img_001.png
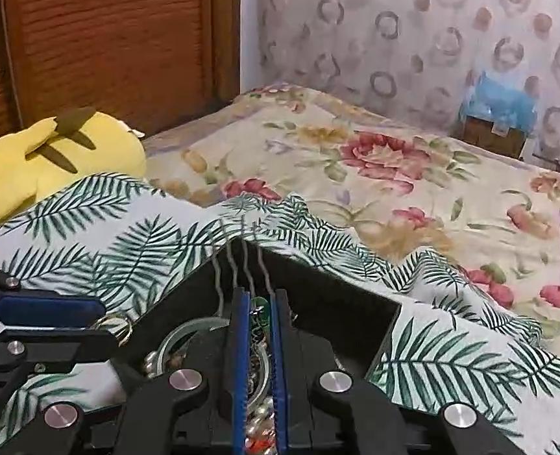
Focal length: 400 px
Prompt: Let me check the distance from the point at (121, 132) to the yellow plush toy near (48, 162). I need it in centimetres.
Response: 16.0 centimetres.

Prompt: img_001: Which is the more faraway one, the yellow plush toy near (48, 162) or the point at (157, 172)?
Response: The point at (157, 172).

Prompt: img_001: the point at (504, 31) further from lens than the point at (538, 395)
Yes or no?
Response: Yes.

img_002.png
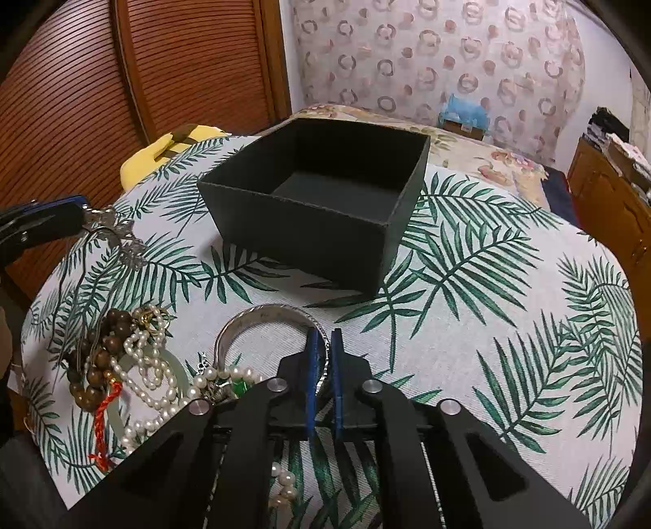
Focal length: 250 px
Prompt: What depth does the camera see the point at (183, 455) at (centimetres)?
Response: 4.4 centimetres.

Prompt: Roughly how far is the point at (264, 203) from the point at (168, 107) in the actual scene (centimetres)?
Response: 92.9 centimetres.

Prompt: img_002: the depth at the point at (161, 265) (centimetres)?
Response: 17.9 centimetres.

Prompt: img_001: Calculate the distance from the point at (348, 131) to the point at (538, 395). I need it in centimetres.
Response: 111.0 centimetres.

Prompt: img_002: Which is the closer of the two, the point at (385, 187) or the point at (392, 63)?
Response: The point at (385, 187).

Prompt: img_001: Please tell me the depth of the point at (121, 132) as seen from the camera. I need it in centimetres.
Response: 72.3 centimetres.

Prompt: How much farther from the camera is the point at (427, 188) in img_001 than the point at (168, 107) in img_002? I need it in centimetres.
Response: 38.4 centimetres.

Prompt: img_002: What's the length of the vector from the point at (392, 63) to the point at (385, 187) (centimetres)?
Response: 192.6 centimetres.

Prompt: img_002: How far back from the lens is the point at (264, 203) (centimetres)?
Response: 12.6 centimetres.

